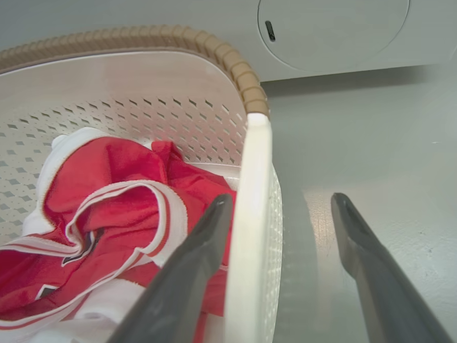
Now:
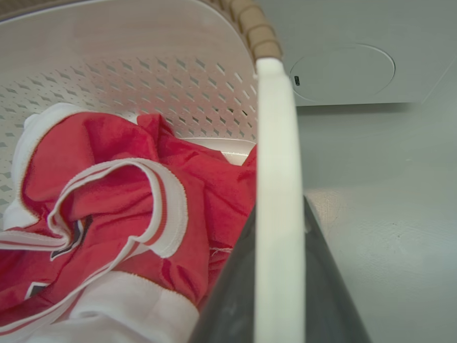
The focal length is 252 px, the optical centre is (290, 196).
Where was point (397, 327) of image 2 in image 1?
out of view
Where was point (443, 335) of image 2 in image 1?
out of view
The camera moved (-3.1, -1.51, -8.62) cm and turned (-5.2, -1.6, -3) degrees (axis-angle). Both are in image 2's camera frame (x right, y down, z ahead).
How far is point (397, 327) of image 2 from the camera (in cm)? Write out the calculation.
Match in image 1: out of view, so can't triangulate
Depth by eye ≈ 29.1 cm
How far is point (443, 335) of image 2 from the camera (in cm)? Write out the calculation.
Match in image 1: out of view, so can't triangulate
Depth by eye ≈ 27.8 cm
